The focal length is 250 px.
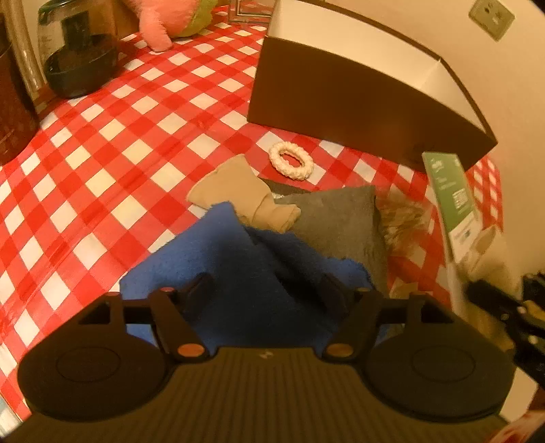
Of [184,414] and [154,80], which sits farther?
[154,80]

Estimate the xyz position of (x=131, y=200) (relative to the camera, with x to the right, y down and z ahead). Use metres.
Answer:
(-0.131, -0.015, 0.223)

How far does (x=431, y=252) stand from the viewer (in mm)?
267

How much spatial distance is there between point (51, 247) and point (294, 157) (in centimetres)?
27.6

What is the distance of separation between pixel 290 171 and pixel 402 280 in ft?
0.564

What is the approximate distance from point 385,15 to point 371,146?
0.390 metres

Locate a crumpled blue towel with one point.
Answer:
[238, 259]

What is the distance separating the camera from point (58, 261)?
0.177m

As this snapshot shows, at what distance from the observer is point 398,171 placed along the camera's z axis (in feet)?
1.031

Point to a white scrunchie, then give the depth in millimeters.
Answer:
[291,160], 279 millimeters

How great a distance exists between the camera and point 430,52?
13.42 inches

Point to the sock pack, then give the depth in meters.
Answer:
(453,194), 0.139 meters

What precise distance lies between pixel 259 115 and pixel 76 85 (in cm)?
26.7

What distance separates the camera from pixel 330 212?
0.229m

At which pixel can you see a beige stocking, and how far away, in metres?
(245, 194), 0.206 metres

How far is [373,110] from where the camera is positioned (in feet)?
0.812

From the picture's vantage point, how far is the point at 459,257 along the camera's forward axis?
0.121 m

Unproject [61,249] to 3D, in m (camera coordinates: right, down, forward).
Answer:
(-0.195, 0.032, 0.183)

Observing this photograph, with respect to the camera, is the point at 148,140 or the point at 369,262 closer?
the point at 369,262

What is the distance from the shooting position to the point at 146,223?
8.54 inches

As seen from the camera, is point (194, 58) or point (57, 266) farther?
point (194, 58)

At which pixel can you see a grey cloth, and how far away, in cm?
(341, 218), 22.9 cm
